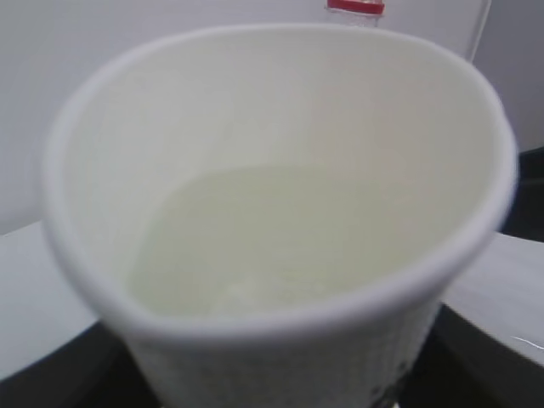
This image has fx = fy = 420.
> Point (537, 48) — depth? Answer in inches.
33.4 in
> Is point (59, 393) or is point (102, 45) the farther one from the camera?
point (102, 45)
> Pick the nearer of point (31, 228) and point (502, 351).
point (502, 351)
